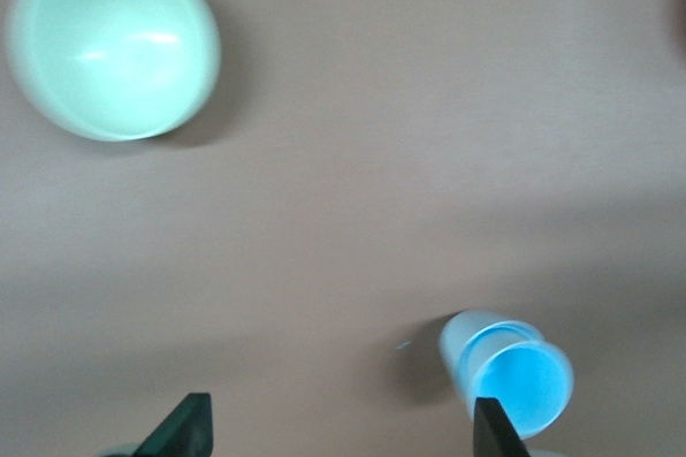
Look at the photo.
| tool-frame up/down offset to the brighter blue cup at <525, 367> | down 5.0 cm |
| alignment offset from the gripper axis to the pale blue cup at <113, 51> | left 20.4 cm / up 21.0 cm |
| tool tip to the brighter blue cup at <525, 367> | 24.5 cm |
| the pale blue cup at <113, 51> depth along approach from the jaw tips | 22.1 cm |
